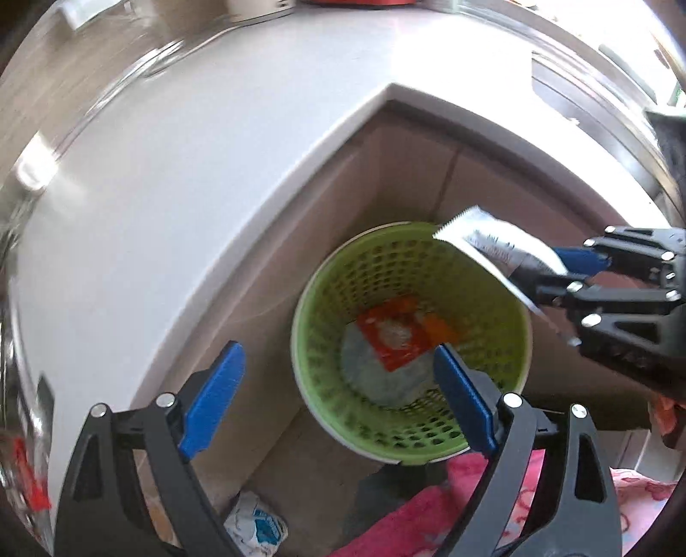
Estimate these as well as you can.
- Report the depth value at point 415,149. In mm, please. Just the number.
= 239
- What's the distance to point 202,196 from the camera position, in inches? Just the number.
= 4.6
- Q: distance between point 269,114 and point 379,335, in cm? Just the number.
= 37.3
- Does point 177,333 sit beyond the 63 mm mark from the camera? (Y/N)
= Y
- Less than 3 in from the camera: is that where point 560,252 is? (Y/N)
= N
